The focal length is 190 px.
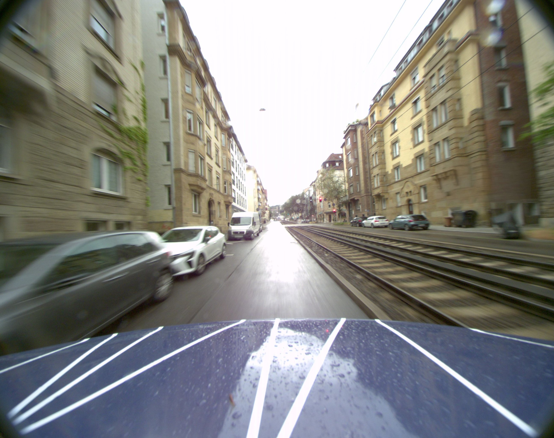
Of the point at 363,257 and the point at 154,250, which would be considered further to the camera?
the point at 363,257

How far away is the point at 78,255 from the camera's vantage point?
98.9 inches

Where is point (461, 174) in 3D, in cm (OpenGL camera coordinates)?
(1542, 388, -1634)

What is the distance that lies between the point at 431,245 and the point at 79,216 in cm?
1455

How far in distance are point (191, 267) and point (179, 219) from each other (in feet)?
33.7

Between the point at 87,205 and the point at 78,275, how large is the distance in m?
6.20

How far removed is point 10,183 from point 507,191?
26.9 metres

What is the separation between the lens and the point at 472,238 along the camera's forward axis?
37.2ft

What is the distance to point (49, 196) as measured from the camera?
234 inches

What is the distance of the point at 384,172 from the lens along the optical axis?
2801cm

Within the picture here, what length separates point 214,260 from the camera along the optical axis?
7.01 meters

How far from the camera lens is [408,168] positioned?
23531 millimetres

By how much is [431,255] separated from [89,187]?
530 inches

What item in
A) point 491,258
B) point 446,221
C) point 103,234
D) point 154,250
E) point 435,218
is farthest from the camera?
point 435,218

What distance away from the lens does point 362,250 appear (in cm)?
881

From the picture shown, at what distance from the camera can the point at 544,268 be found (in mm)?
4979

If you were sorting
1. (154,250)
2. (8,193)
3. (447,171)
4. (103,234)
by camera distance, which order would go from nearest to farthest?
(154,250), (8,193), (103,234), (447,171)

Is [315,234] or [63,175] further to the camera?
[315,234]

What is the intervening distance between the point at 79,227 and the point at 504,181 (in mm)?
26215

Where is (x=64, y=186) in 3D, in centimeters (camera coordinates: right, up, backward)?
(-703, 114, -639)

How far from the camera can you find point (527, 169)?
1524cm

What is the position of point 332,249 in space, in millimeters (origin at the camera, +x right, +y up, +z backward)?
(2990, -1545, -10720)

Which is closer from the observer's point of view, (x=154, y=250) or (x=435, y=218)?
(x=154, y=250)
